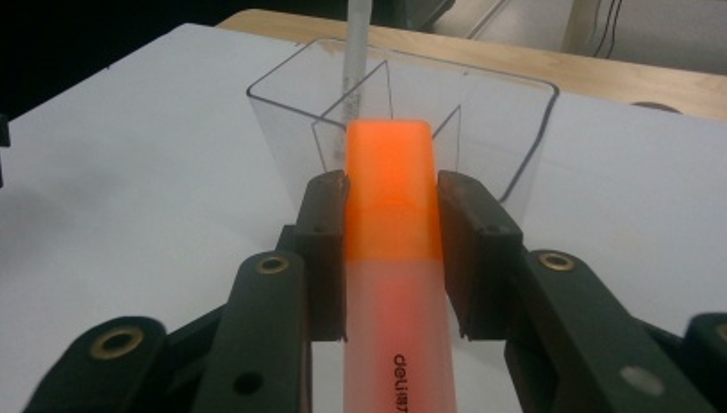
The orange highlighter at pixel 390,199 appears at a camera distance of 4 inches.
The picture puts the white pen at pixel 354,54 at a depth of 8 inches.
The estimated depth of the surface at 217,295 from the camera is 9 inches.
From the viewpoint of this photo, the surface at 140,15 is 40 inches away.
The range from the camera to the surface at 506,49 is 16 inches.
The real-world distance between the surface at 93,167 and the white pen at pixel 354,54 is approximately 11 inches.
Measured from the camera, the farther of the surface at 626,217 and the surface at 83,392 is the surface at 626,217.
